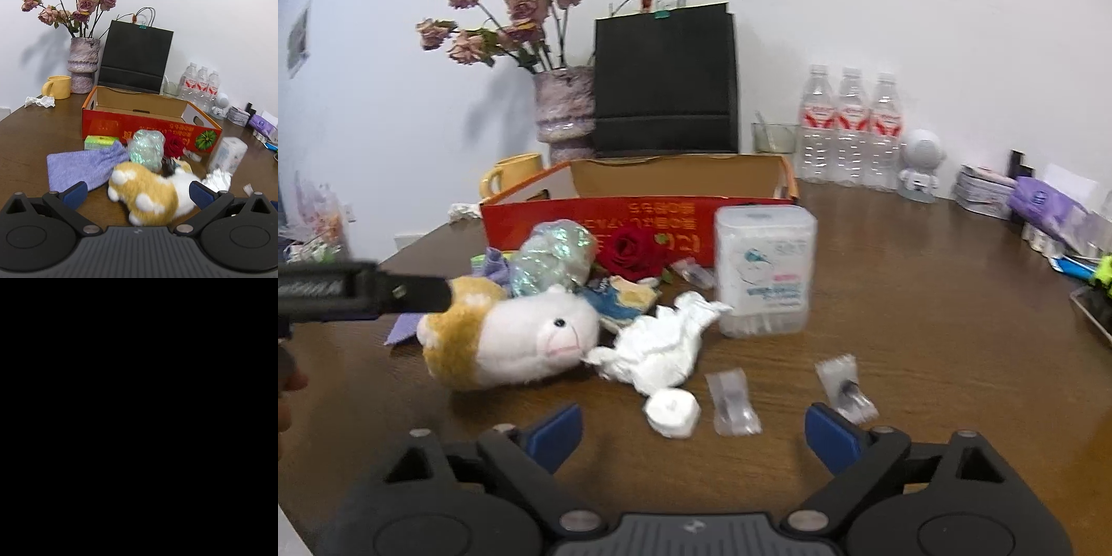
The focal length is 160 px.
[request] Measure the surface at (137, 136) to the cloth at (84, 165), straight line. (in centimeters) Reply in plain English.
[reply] About 10.1 cm, straight-line.
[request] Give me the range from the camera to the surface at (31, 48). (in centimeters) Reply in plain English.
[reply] Around 58.5 cm.
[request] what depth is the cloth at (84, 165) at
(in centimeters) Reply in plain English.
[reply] It's roughly 23.3 cm from the lens.
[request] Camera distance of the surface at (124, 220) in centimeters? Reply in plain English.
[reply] Looks like 18.7 cm.
